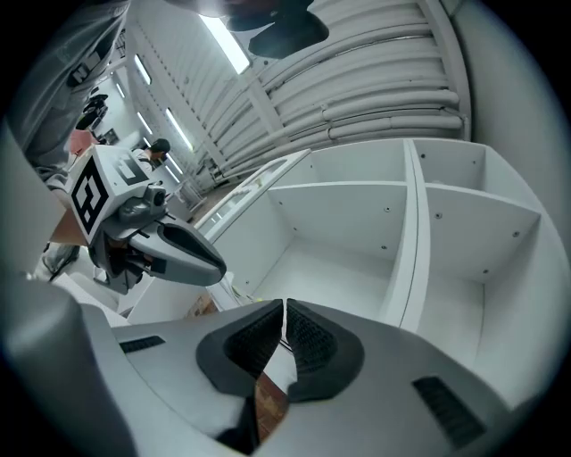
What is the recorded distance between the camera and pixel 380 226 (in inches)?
10.74

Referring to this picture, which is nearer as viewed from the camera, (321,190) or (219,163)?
(321,190)

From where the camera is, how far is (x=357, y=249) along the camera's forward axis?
0.385m

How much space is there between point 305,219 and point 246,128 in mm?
2217

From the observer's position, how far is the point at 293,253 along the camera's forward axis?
20.41 inches

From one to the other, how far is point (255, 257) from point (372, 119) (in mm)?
1201

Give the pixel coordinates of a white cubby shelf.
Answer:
[406, 201]

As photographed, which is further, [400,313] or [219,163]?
[219,163]

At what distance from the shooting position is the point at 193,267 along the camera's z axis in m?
0.113

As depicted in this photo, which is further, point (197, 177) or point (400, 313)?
point (197, 177)

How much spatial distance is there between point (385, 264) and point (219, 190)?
340.2 cm

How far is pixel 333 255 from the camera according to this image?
43.2cm

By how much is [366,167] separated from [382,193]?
0.330m

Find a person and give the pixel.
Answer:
(159,147)

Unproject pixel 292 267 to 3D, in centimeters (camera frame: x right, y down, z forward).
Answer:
(2.5, 13.1, 47.4)

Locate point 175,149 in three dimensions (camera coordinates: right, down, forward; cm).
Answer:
(-391.7, -290.7, 358.5)

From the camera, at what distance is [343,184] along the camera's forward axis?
0.856ft

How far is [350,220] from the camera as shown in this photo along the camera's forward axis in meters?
0.324

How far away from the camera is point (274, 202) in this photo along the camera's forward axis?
0.459 metres
